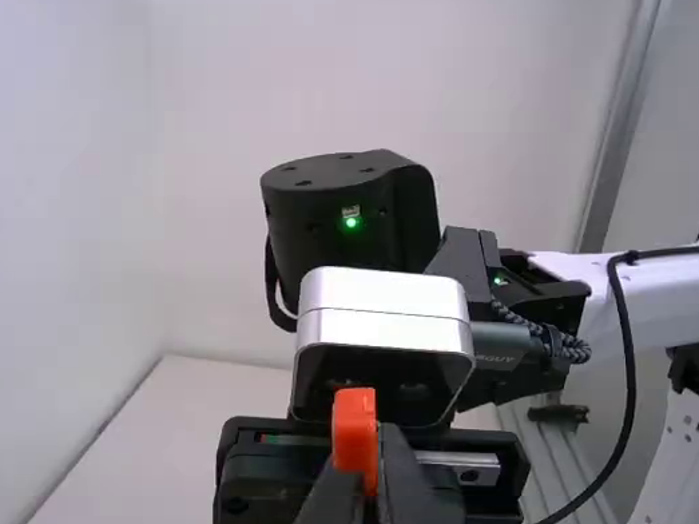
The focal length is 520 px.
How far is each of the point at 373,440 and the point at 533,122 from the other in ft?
2.92

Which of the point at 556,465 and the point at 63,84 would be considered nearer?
the point at 63,84

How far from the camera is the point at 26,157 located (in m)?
0.63

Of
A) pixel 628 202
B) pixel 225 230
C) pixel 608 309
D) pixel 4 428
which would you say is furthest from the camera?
pixel 225 230

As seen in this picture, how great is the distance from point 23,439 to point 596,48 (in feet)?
3.30

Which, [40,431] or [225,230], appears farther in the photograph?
[225,230]

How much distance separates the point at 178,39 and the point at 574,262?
31.74 inches

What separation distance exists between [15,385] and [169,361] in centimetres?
41.7

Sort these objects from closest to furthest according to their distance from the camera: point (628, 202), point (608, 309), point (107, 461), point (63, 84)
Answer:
point (608, 309) → point (63, 84) → point (107, 461) → point (628, 202)

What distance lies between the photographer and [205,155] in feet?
3.10

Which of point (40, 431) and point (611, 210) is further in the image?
point (611, 210)

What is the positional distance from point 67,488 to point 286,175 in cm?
72.2

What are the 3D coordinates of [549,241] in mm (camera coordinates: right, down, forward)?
(365, -38, 934)

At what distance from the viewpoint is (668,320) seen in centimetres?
31.5

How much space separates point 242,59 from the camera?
0.89 metres

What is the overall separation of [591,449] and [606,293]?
700 millimetres

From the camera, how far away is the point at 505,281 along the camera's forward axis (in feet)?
0.88

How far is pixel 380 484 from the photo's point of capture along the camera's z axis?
7.5 cm

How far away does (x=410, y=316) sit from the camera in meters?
0.12

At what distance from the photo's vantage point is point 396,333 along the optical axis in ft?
0.40

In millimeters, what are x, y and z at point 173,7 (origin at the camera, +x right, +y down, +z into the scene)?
(-291, -421, 870)

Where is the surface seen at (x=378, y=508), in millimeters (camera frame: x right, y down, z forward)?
(4, 34, 72)

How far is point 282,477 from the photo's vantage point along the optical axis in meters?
0.15
